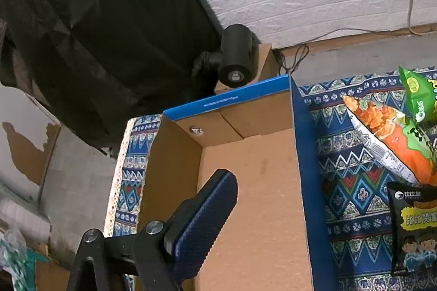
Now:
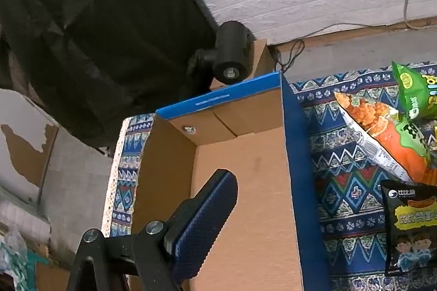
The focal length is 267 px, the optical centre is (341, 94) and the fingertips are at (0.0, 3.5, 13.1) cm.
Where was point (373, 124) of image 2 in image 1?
[381, 127]
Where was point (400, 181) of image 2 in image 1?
[406, 183]
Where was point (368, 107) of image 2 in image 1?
[375, 110]
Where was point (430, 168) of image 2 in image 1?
[436, 171]
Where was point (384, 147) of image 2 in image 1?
[391, 149]
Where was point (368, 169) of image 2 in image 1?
[375, 171]
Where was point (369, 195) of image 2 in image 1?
[375, 197]
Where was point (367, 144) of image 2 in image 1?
[375, 147]
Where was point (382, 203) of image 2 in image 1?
[389, 205]
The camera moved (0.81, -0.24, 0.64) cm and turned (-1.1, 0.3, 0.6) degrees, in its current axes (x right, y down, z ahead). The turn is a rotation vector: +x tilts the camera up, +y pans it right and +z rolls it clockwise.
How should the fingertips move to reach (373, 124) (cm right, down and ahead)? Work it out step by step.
Match in image 1: (381, 127)
Lens distortion: small
Without the rotation = (381, 127) rotated by (1.1, -0.3, -0.6) degrees = (380, 121)
Disparity in x = 380 - 373 = 7 px, too small to triangulate
Estimated depth ≈ 31.1 cm
Right of the camera = (x - centre x) · depth / focal length = (373 - 341) · 31.1 / 267 = 3.7 cm
Down from the camera = (y - centre y) · depth / focal length = (124 - 94) · 31.1 / 267 = 3.5 cm
Offset = (right, down, depth) - fingertips = (3.7, 3.5, 31.1) - (0.0, 3.5, 13.1) = (3.7, 0.0, 18.0) cm
Would the fingertips close on that exact spot? no
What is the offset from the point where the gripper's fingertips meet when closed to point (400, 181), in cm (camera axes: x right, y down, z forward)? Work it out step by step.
Match in image 1: (406, 183)
Lens distortion: small
Without the rotation = (406, 183) rotated by (1.1, -0.3, -0.6) degrees = (405, 177)
Disparity in x = 405 - 400 = 5 px, too small to triangulate
Estimated depth ≈ 30.0 cm
Right of the camera ≈ 6.9 cm
Down from the camera ≈ 10.4 cm
Offset = (right, down, depth) - fingertips = (6.9, 10.4, 30.0) - (0.0, 3.5, 13.1) = (6.9, 6.9, 16.9) cm
Would the fingertips close on that exact spot? no
